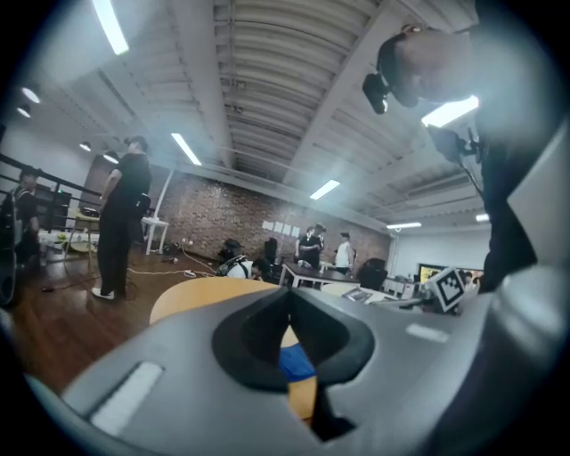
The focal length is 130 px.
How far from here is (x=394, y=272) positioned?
3.991 m

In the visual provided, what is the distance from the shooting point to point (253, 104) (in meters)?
1.546

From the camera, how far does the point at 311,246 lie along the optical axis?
255.1cm

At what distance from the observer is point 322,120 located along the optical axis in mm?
1394

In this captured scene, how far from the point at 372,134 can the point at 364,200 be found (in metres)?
2.461

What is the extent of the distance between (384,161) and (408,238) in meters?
3.642

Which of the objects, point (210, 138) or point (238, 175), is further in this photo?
point (238, 175)

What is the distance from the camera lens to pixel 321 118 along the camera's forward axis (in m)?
1.378

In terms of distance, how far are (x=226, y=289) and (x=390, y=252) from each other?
19.288 ft

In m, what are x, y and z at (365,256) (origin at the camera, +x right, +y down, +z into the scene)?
(2.904, 1.188, 4.343)

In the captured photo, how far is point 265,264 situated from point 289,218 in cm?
243.6

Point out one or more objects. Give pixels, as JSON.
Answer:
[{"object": "cloth", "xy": [297, 362]}]

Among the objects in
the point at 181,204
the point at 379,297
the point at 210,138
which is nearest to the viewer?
the point at 379,297

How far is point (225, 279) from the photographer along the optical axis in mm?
872

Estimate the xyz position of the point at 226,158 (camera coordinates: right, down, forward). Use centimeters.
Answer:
(-137.3, -155.5, 281.3)

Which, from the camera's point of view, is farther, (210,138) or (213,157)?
(213,157)

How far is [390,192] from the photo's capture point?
9.341 ft

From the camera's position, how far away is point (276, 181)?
13.096 feet
